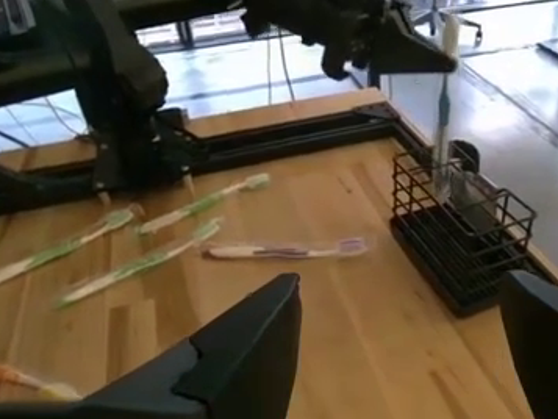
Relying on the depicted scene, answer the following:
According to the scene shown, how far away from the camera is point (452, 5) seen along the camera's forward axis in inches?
144.31

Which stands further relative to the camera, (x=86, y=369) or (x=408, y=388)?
(x=86, y=369)

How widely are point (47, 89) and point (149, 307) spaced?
62.1 centimetres

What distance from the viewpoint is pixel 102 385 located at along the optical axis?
1.551ft

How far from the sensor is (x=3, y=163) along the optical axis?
82.4cm

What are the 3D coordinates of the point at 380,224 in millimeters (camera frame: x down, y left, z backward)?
(18, -124, -603)

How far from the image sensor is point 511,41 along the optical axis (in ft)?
11.200

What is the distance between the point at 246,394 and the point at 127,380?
0.016 meters

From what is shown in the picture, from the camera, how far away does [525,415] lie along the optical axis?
1.255ft

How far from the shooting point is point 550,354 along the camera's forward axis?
79 mm

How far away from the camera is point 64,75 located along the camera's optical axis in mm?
991

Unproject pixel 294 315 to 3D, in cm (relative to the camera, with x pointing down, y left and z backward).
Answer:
(2.1, -0.3, -10.0)

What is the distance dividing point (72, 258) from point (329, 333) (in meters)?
0.319

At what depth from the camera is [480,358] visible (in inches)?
17.00

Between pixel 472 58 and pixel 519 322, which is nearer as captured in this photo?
pixel 519 322

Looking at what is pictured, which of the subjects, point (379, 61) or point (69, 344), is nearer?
point (379, 61)

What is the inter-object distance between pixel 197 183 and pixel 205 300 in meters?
0.227
